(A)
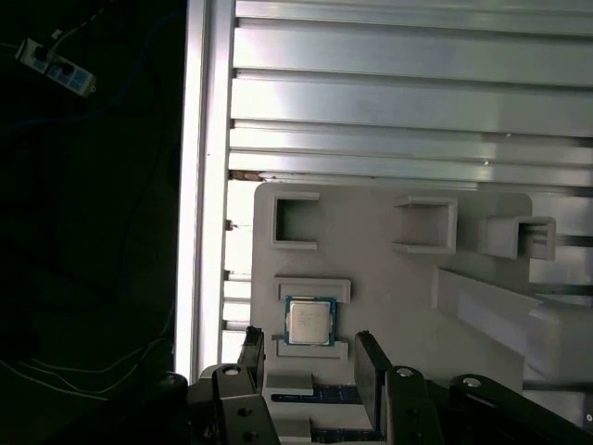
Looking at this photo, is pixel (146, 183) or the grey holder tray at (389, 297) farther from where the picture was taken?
pixel (146, 183)
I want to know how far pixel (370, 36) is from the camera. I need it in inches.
11.3 inches
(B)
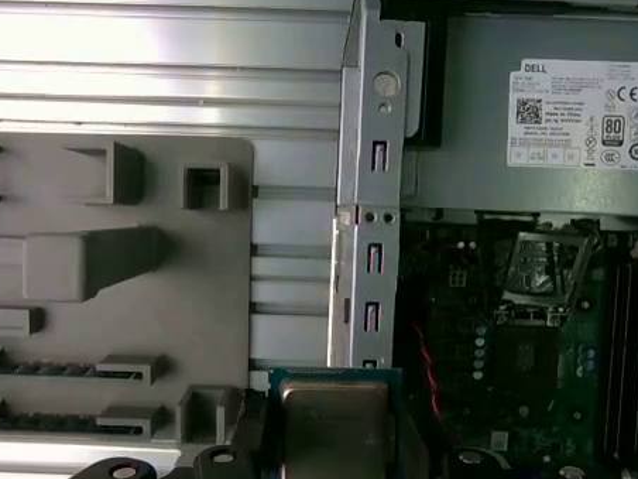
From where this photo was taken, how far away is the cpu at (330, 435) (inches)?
6.0 inches
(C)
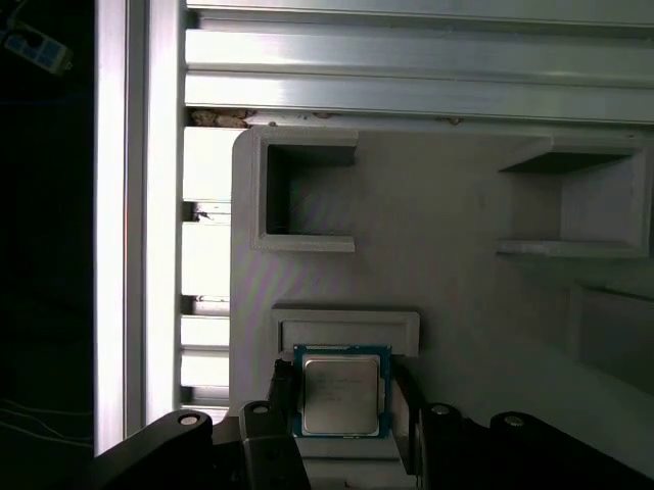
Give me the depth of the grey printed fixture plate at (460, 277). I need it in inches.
6.5 inches
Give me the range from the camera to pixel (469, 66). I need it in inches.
6.7 inches
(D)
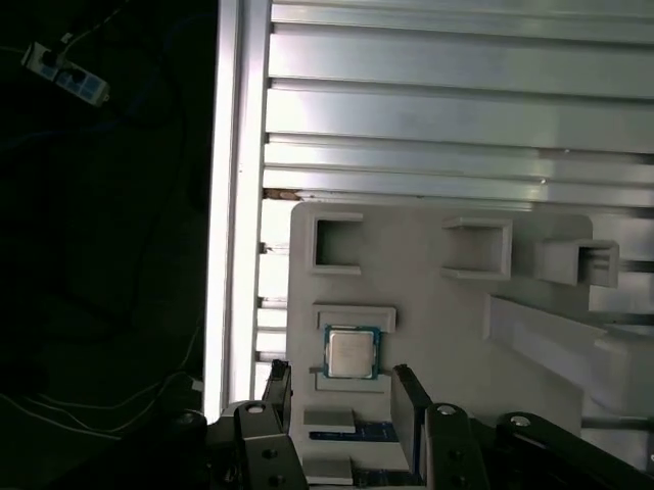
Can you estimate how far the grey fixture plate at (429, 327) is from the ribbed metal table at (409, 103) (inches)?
6.4 inches
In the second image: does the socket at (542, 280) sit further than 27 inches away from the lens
no
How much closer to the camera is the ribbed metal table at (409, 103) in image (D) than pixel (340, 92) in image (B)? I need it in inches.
3.3 inches
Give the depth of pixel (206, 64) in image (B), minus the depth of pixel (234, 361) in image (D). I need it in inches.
3.1 inches
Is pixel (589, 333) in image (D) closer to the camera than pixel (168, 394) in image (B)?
yes
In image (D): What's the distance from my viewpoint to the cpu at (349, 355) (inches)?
10.9 inches
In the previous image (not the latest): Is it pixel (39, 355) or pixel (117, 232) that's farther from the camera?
pixel (39, 355)
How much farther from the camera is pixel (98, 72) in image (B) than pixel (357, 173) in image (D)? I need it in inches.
3.2 inches
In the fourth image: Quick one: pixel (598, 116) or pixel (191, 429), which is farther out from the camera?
pixel (598, 116)
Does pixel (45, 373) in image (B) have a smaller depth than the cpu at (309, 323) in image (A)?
no
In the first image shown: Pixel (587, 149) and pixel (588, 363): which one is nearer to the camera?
pixel (588, 363)
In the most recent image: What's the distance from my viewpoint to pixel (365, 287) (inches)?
11.4 inches
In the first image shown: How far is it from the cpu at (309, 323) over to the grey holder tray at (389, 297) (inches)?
2.6 inches
